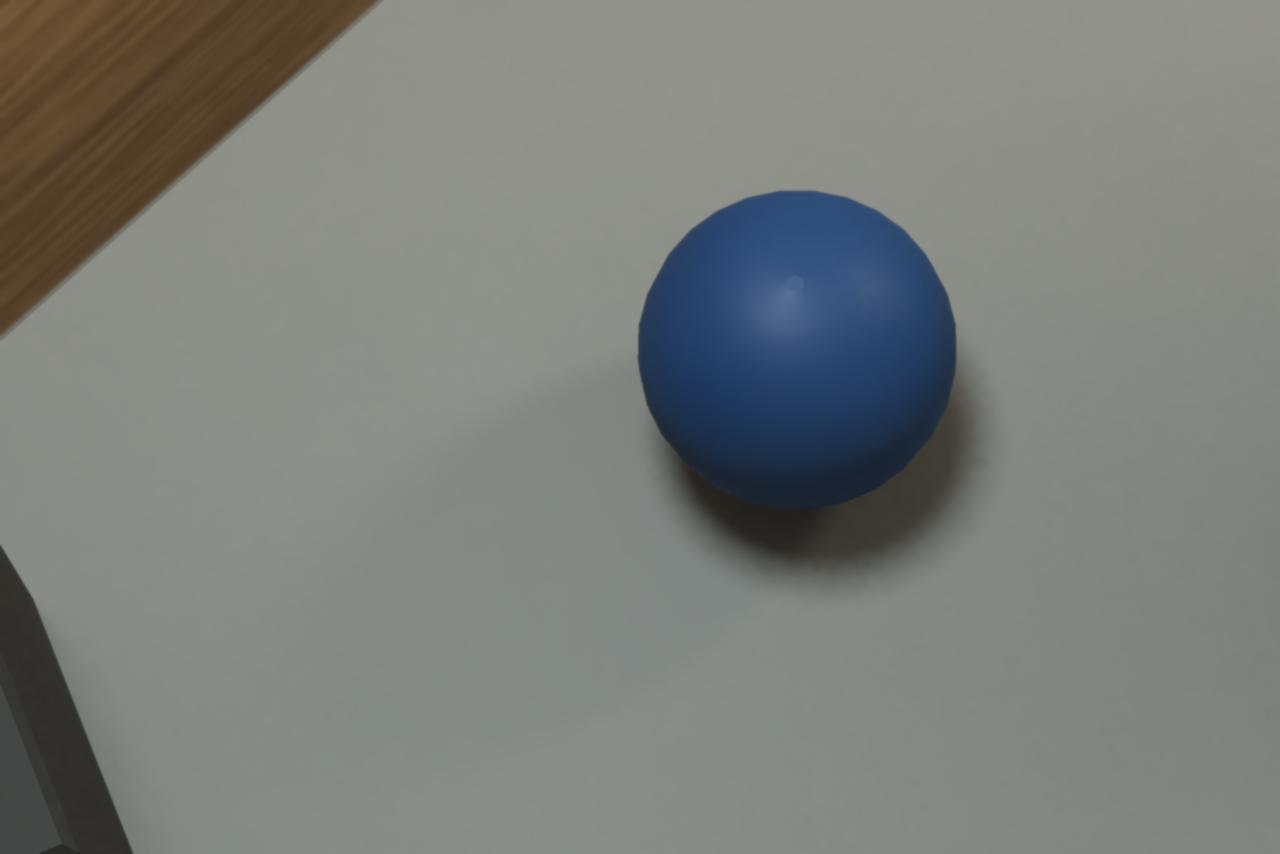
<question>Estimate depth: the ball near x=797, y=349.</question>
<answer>~29.2 inches.</answer>
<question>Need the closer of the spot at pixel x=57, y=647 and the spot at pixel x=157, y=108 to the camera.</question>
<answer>The spot at pixel x=57, y=647.</answer>
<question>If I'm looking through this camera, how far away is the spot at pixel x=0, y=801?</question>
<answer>~25.1 inches.</answer>
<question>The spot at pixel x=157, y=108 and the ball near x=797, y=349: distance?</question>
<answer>~25.6 inches.</answer>
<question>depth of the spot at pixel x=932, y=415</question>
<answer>~30.0 inches.</answer>
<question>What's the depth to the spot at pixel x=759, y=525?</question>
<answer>~31.3 inches.</answer>
